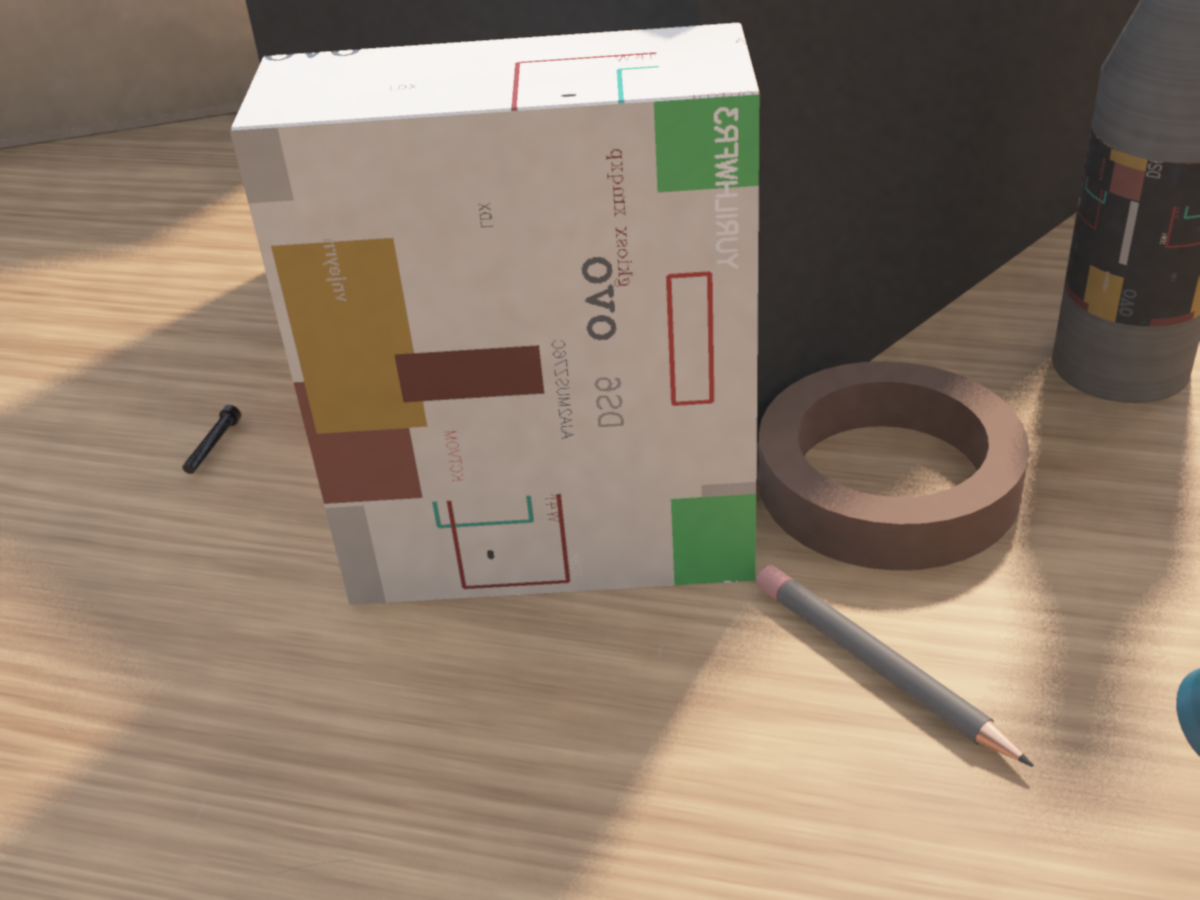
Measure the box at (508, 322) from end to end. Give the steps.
Real size ≈ 20.4 cm
Edges: (489, 41), (528, 593)
Size in the image = sqrt((528 - 489)^2 + (593 - 41)^2) = 553 px
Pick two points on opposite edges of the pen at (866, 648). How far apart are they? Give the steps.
Real size ≈ 12.0 cm
Edges: (759, 574), (1033, 765)
Size in the image = sqrt((1033 - 759)^2 + (765 - 574)^2) = 334 px
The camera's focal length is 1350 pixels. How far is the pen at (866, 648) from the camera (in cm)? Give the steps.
Depth = focal length * real size / size in the image = 1350 * 12.0 / 334 = 48.5 cm
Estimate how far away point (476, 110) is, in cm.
39.8
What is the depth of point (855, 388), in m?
0.58
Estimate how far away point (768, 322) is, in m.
0.55
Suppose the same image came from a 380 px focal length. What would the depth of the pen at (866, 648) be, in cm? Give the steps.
Depth = focal length * real size / size in the image = 380 * 12.0 / 334 = 13.7 cm
